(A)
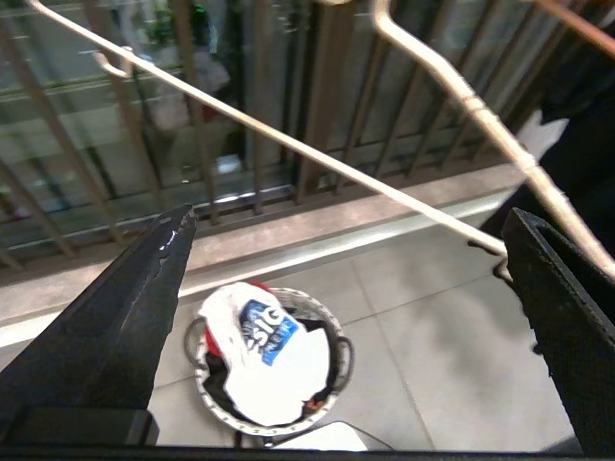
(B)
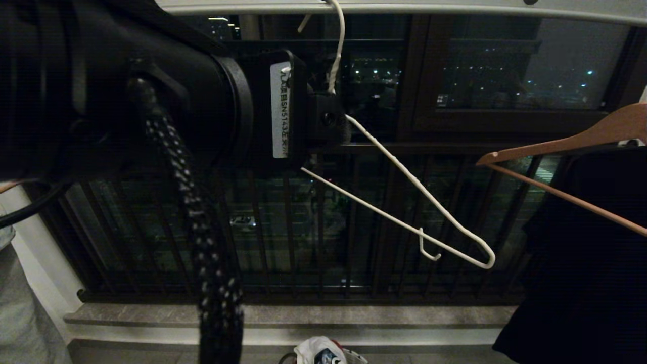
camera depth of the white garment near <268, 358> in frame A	99 centimeters
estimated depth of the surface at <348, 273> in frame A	155 centimeters
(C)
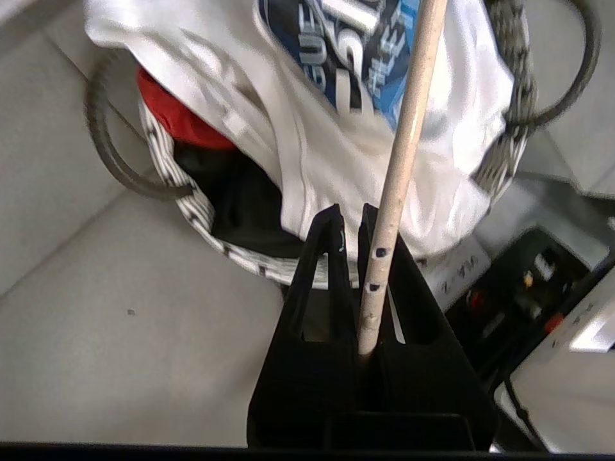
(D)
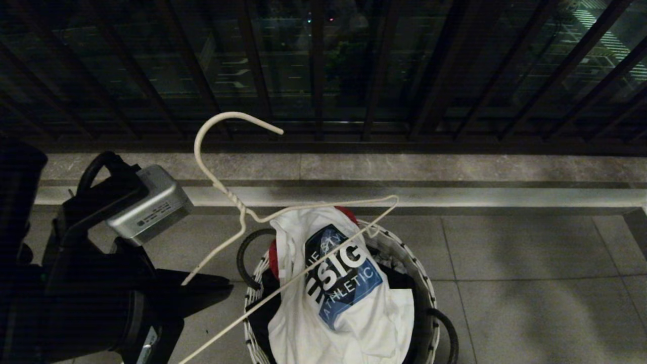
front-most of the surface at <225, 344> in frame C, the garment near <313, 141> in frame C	The garment near <313, 141> in frame C
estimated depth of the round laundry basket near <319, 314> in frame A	115 centimeters
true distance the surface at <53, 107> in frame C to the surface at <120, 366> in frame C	43 centimeters
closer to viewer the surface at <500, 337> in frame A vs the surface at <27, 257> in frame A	The surface at <27, 257> in frame A
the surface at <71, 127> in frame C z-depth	64 centimeters
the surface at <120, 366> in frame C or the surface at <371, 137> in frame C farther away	The surface at <120, 366> in frame C
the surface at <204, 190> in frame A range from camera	113 centimeters
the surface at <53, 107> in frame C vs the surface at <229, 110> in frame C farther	The surface at <53, 107> in frame C
